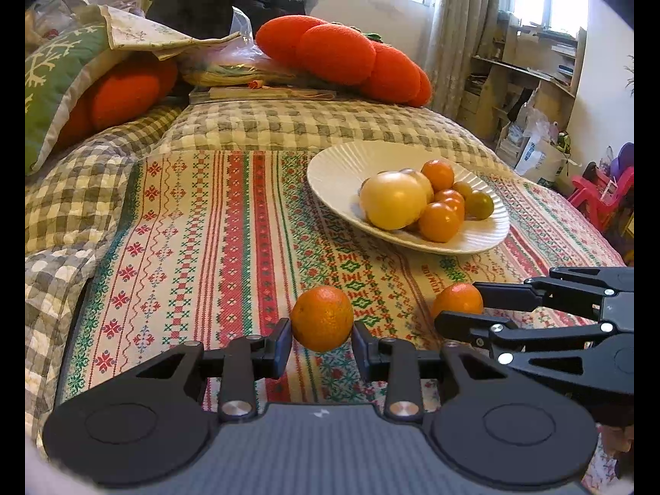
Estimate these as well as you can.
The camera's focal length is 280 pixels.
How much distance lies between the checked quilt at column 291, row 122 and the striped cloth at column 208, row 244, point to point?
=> About 19.1 centimetres apart.
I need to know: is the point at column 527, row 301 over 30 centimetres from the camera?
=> No.
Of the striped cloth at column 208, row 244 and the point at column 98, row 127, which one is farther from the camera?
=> Farther: the point at column 98, row 127
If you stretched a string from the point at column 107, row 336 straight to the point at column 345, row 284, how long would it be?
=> That's roughly 19.5 centimetres.
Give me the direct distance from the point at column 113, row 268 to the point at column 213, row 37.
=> roughly 93.1 centimetres
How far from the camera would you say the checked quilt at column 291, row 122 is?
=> It's about 32.8 centimetres away.
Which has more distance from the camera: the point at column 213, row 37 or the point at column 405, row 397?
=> Farther: the point at column 213, row 37
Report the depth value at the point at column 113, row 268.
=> 20.7 centimetres or so.
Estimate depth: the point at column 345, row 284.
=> Its depth is about 22.4 centimetres.
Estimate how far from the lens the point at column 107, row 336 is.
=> About 16.5 centimetres.
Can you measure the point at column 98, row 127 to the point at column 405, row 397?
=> It comes to 52.0 centimetres.
